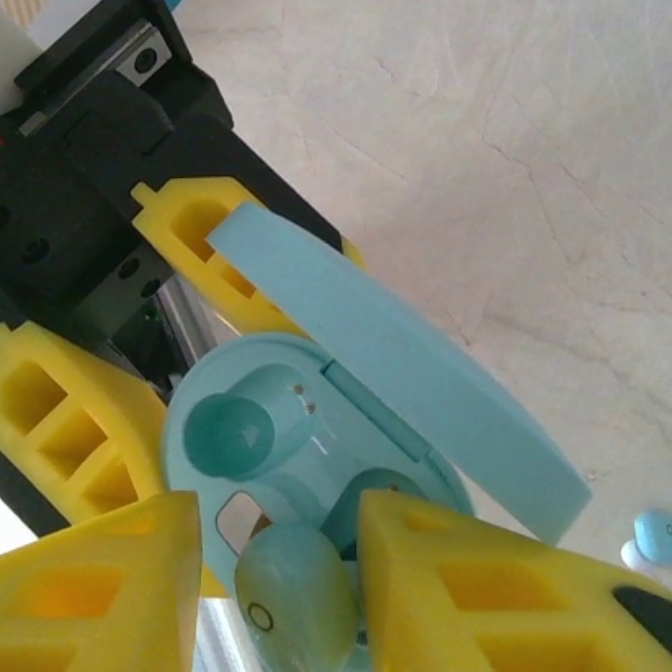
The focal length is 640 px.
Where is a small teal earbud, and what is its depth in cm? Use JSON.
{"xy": [296, 599], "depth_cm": 8.6}
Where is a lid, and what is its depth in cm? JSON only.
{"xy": [339, 311], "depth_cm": 9.1}
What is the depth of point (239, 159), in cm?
12.6
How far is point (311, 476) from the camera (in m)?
0.105
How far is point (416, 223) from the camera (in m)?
0.389
